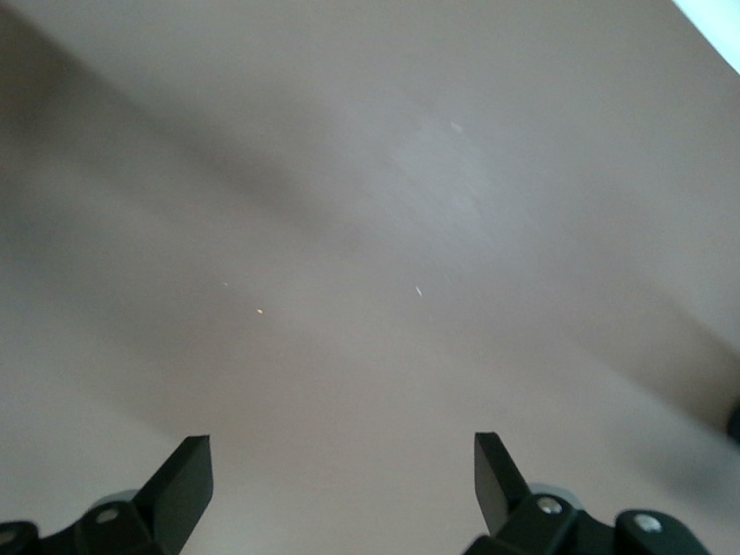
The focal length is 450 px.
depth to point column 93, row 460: 52 cm
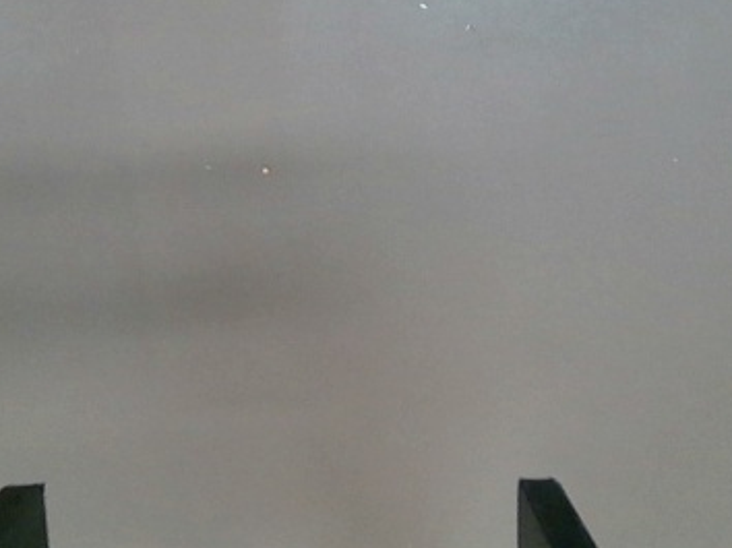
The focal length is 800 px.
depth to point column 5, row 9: 58 cm
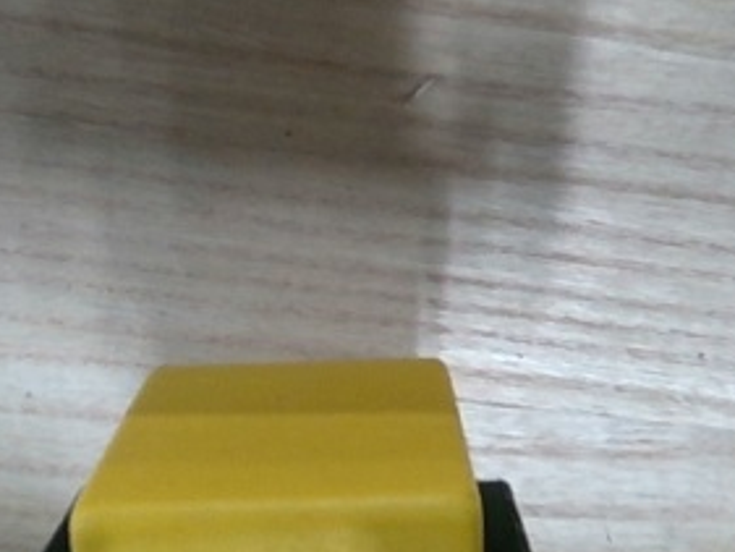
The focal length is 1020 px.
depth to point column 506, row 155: 20 cm
